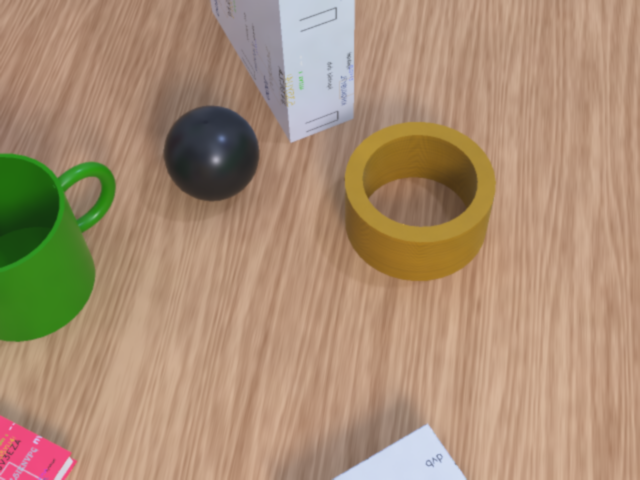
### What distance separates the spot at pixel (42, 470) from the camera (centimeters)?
approx. 54.7 centimetres

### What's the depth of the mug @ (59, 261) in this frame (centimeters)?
approx. 57.4 centimetres

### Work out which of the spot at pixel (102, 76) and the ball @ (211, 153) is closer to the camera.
the ball @ (211, 153)

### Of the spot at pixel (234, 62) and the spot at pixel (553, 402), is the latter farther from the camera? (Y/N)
N

